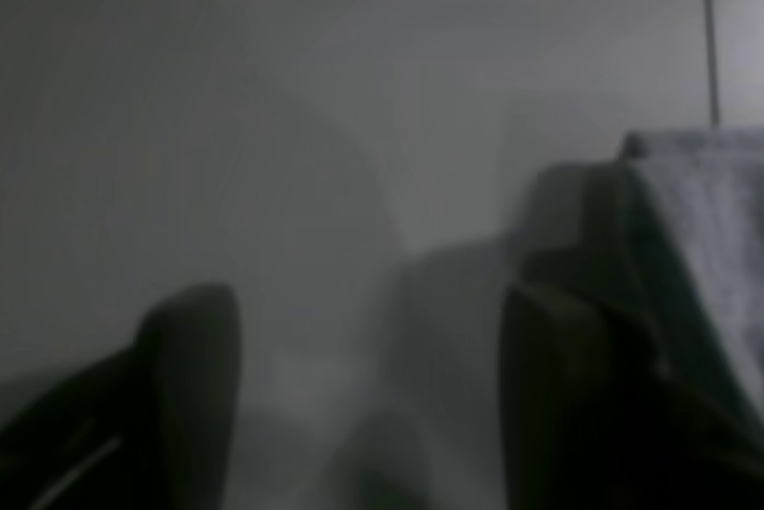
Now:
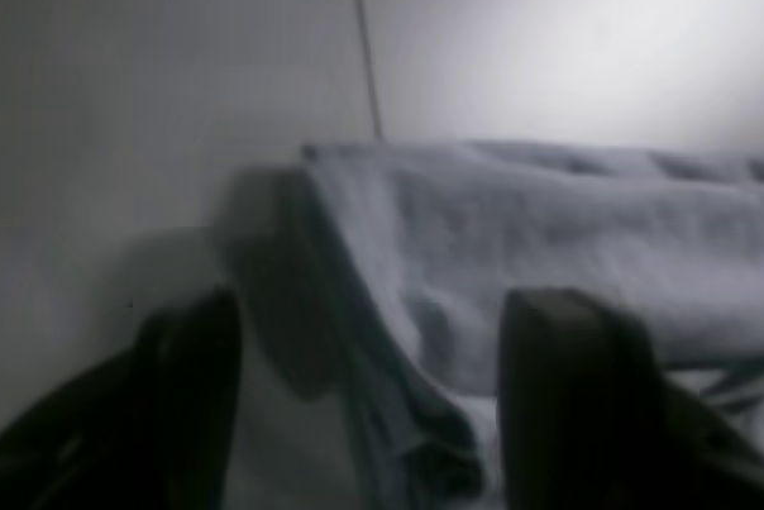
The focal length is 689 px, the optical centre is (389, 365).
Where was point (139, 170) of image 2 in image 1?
[433, 169]
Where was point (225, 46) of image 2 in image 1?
[538, 13]
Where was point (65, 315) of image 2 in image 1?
[345, 336]
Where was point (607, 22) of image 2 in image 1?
out of view
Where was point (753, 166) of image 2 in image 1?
out of view
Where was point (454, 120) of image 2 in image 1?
out of view
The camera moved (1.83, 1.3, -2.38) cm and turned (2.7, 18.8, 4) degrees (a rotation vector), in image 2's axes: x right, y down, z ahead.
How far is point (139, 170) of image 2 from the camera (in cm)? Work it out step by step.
Match in image 1: (433, 169)
Lens distortion: small
Corrected for the turn = (433, 169) rotated by (-2.7, -18.8, -4) degrees = (190, 203)
Shift in x = 190 − 139 = 51 px
Pixels from centre = 190 − 389 = -199 px
Depth = (focal length × move right − pixels from centre × move ahead) / shift = (689 × 1.83 − (-199) × (-2.38)) / 51 = (1260.87 − 473.62) / 51 = 787.25 / 51 = 15.4 cm
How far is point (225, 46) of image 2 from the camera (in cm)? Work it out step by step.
Match in image 1: (538, 13)
Lens distortion: small
Corrected for the turn = (538, 13) rotated by (-2.7, -18.8, -4) degrees = (286, 55)
Shift in x = 286 − 225 = 61 px
Pixels from centre = 286 − 389 = -103 px
Depth = (focal length × move right − pixels from centre × move ahead) / shift = (689 × 1.83 − (-103) × (-2.38)) / 61 = (1260.87 − 245.14) / 61 = 1015.73 / 61 = 16.7 cm
